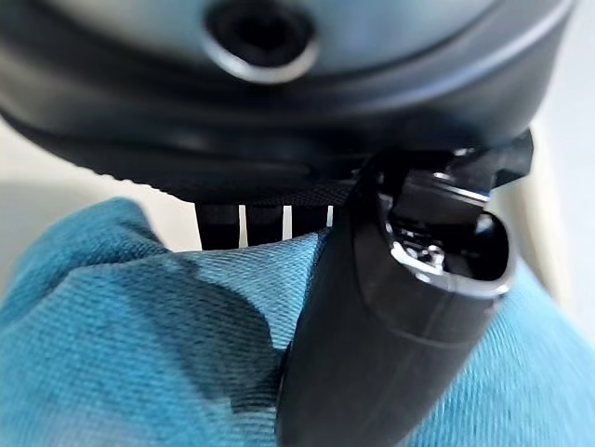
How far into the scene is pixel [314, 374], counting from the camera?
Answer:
roughly 0.081m
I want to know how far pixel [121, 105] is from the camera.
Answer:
roughly 0.055m
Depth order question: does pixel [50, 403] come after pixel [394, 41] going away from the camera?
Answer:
yes
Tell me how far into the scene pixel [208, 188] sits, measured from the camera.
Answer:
roughly 0.079m
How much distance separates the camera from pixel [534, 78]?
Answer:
roughly 0.055m
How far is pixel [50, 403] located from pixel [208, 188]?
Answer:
roughly 0.081m
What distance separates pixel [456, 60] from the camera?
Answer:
roughly 0.049m
